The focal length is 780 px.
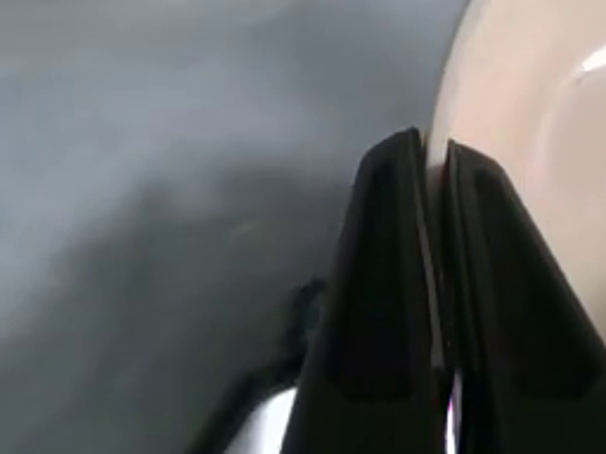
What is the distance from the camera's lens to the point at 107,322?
70.8 centimetres

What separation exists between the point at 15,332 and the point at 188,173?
0.200 metres

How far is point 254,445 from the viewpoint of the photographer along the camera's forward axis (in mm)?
505

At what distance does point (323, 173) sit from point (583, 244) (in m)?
0.567

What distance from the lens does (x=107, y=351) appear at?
708mm

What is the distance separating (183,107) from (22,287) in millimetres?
209

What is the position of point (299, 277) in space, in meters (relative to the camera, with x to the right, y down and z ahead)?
(-0.001, 0.048, 0.747)

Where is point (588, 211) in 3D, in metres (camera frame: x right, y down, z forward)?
(0.071, -0.004, 0.187)

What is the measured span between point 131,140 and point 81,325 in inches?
6.62

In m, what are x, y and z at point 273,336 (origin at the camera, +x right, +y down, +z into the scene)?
(-0.026, 0.103, 0.742)

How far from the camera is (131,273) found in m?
0.709

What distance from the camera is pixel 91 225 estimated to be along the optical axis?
0.699 metres

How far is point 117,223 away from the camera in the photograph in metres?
0.704

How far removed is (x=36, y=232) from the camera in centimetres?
68.8

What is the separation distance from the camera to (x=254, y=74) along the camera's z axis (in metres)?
0.727

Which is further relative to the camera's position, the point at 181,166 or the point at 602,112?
the point at 181,166

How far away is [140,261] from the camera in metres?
0.711

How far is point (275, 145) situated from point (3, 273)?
0.261 metres

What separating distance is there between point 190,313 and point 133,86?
0.211 meters
